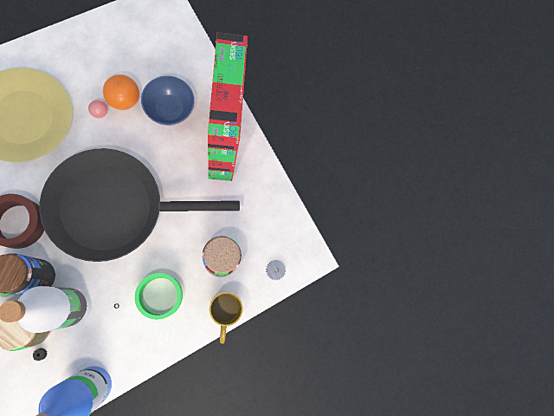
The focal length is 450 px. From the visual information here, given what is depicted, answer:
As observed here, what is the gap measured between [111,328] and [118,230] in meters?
0.204

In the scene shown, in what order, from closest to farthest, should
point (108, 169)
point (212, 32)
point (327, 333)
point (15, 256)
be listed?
point (15, 256)
point (108, 169)
point (327, 333)
point (212, 32)

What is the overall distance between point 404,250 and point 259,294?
1.063m

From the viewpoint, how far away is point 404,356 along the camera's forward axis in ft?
5.913

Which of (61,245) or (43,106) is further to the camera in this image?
(43,106)

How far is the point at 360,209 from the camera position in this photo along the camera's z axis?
6.212ft

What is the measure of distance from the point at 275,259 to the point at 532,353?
1.463 metres

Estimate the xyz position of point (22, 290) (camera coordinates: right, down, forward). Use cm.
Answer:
(-45.8, 14.8, 81.1)

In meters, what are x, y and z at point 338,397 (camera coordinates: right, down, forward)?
(0.238, 0.727, 1.736)

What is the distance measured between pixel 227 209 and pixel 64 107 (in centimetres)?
42.7

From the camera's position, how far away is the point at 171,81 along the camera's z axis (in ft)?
3.348

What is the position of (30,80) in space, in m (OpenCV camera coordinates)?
(-0.543, -0.282, 0.996)

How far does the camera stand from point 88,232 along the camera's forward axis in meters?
0.961

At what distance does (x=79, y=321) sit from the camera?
2.911 feet

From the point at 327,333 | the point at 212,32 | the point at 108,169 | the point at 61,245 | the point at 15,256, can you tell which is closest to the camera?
the point at 15,256

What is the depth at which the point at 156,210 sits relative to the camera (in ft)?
3.145

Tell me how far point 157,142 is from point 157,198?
146 mm

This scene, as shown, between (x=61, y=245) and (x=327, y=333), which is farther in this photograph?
(x=327, y=333)

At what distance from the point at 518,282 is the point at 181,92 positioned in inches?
64.81

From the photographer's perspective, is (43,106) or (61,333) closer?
(61,333)

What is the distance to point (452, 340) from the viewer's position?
72.56 inches

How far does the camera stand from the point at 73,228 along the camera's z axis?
3.143 ft

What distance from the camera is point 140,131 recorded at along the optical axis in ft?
3.355
